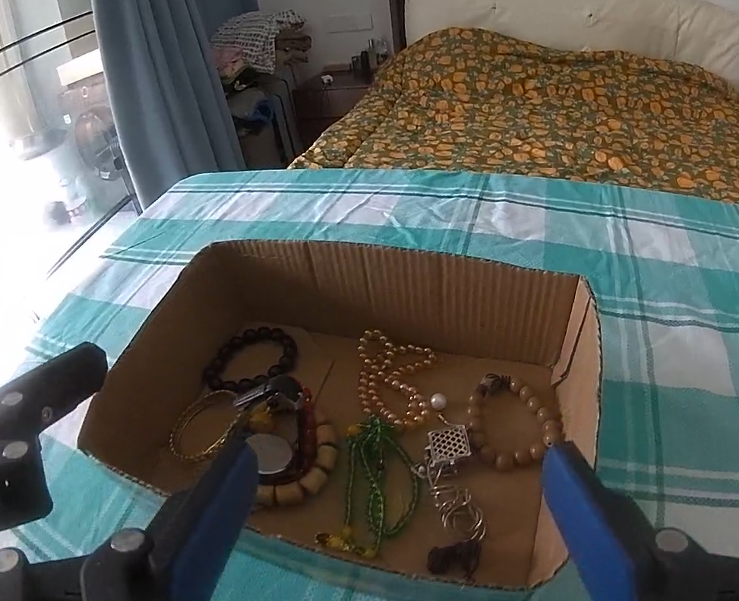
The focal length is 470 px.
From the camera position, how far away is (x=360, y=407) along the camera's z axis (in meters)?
0.34

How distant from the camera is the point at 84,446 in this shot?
0.25 meters

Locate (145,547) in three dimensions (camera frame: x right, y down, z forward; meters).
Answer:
(-0.045, 0.048, 0.075)

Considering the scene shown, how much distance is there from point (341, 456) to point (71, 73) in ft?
9.38

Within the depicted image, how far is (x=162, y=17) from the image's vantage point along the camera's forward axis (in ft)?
4.68

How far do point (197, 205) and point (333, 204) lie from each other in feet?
0.71

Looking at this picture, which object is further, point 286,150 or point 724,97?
point 286,150

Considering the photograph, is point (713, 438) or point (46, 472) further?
point (46, 472)

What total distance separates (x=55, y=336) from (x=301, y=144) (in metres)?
2.17

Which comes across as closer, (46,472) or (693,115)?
(46,472)

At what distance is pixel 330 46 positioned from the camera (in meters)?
2.29

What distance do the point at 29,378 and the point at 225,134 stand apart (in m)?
1.97

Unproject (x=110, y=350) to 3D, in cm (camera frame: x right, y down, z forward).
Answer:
(-26.9, 4.9, 42.8)

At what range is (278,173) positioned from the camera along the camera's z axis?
670 mm

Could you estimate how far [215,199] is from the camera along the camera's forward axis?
2.139 ft

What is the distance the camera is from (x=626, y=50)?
5.350 ft

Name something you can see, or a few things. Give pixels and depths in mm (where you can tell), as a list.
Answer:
- green bead strand (373, 477)
- silver pendant (449, 447): 283 mm

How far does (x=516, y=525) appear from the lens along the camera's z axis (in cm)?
25.0
